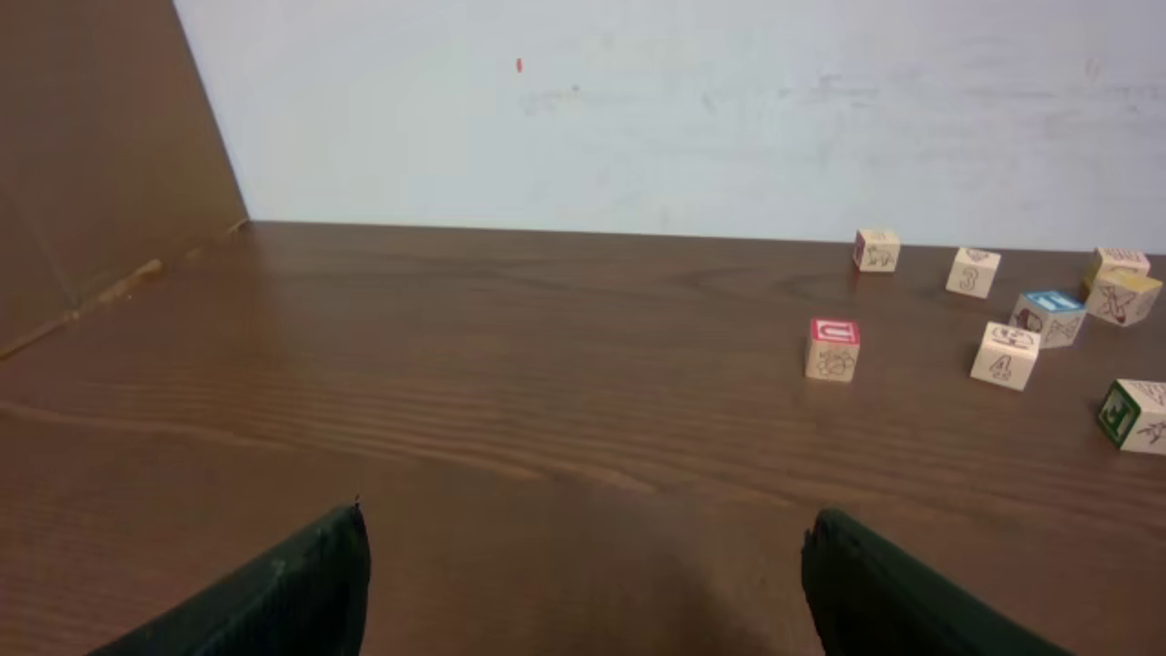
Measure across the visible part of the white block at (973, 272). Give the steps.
Actual size: about 3.7 cm
Endpoints: (967, 294), (980, 250)
Size in the image = sqrt((980 - 967)^2 + (294 - 250)^2) = 46 px
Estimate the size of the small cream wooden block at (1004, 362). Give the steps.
Actual size: about 3.7 cm
Endpoints: (998, 383), (1014, 328)
Size in the image = sqrt((1014 - 998)^2 + (383 - 328)^2) = 57 px
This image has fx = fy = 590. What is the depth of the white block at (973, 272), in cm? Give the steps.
Depth = focal length * actual size / size in the image = 590 * 3.7 / 46 = 47.5 cm
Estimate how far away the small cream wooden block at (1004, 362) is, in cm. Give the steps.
Depth = focal length * actual size / size in the image = 590 * 3.7 / 57 = 38.3 cm
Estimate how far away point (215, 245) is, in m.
0.634
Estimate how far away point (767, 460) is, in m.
0.333
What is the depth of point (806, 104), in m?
0.520
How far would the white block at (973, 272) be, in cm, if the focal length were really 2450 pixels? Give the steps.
Depth = focal length * actual size / size in the image = 2450 * 3.7 / 46 = 197.1 cm
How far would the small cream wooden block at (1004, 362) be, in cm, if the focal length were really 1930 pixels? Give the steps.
Depth = focal length * actual size / size in the image = 1930 * 3.7 / 57 = 125.3 cm
